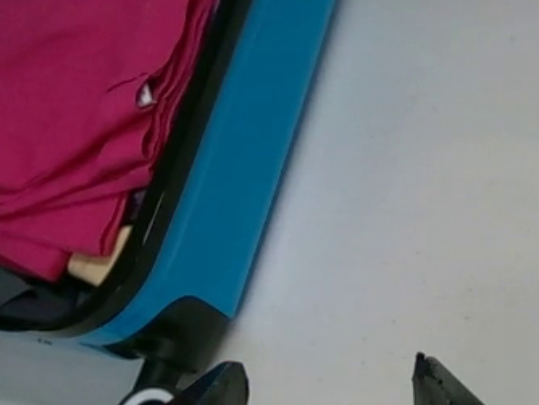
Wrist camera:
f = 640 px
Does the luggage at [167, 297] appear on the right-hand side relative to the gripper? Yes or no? No
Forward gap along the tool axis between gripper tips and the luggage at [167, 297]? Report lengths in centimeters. Roughly 15.4 centimeters
